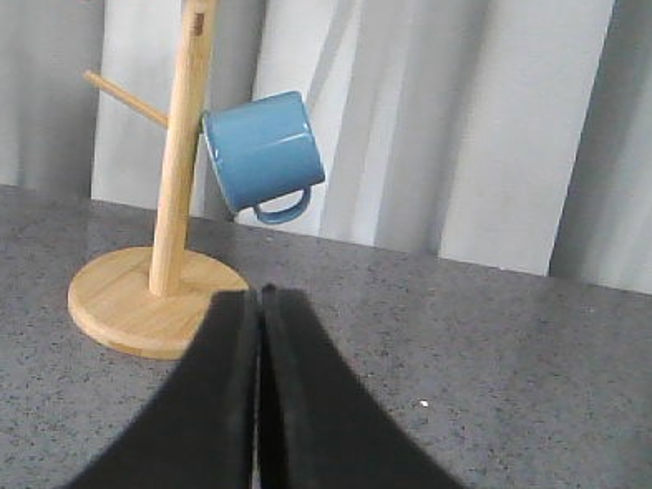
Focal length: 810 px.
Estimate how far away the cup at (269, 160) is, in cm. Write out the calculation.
Actual span ≈ 6.7 cm
Edge pixels: (216, 175), (315, 148)
Apparent span = sqrt((315 - 216)^2 + (175 - 148)^2) = 103 px
Distance from the camera = focal length * actual span / apparent span = 810 * 6.7 / 103 = 52.7 cm
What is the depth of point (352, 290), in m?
0.64
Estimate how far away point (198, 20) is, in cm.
50.0
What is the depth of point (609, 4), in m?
0.62
